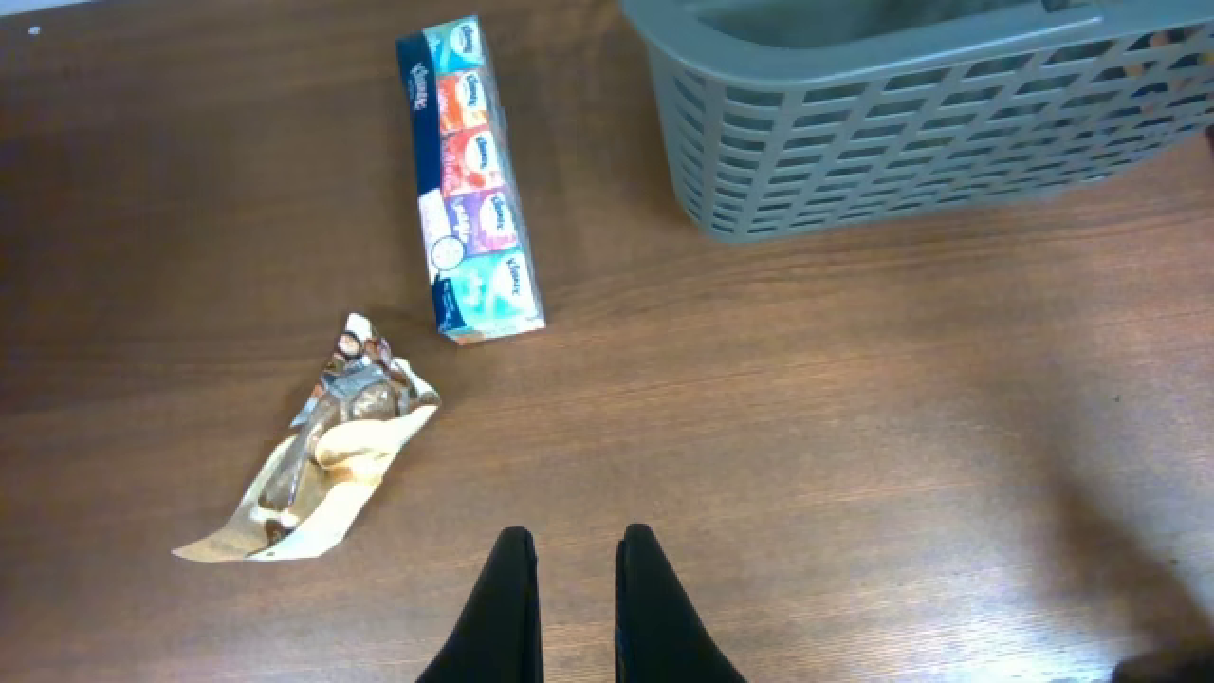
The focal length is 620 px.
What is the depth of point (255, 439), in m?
0.49
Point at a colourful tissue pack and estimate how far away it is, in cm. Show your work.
Location: (475, 228)
Edge pixels: (417, 190), (510, 172)
Apparent size = √((510 − 417)² + (190 − 172)²) = 95 px
Actual size ≈ 7.3 cm
Depth = focal length × actual size ÷ apparent size = 620 × 7.3 ÷ 95 = 47.6 cm
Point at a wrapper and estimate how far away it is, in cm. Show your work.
Location: (368, 406)
Edge pixels: (247, 558), (398, 356)
Apparent size = √((398 − 247)² + (558 − 356)²) = 252 px
Actual size ≈ 17.6 cm
Depth = focal length × actual size ÷ apparent size = 620 × 17.6 ÷ 252 = 43.3 cm
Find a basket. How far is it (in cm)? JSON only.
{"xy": [858, 112], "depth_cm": 28.1}
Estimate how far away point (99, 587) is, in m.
0.47
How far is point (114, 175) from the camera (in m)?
0.56
